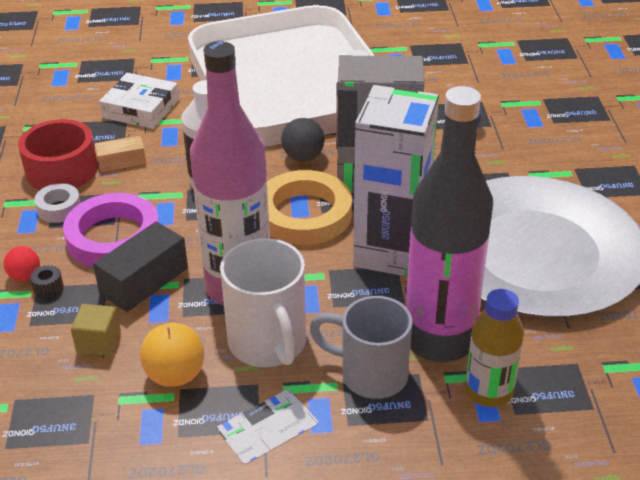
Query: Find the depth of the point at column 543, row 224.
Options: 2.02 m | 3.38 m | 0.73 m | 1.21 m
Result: 1.21 m
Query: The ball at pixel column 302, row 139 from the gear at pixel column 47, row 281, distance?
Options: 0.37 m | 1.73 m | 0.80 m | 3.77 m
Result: 0.37 m
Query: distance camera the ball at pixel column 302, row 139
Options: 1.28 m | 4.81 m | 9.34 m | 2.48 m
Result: 1.28 m
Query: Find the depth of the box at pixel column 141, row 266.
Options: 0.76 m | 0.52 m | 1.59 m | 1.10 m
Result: 1.10 m
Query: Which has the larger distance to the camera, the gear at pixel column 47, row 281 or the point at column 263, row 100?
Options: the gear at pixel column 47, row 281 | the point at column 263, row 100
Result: the point at column 263, row 100
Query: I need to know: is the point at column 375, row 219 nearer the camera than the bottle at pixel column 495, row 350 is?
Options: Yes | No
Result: No
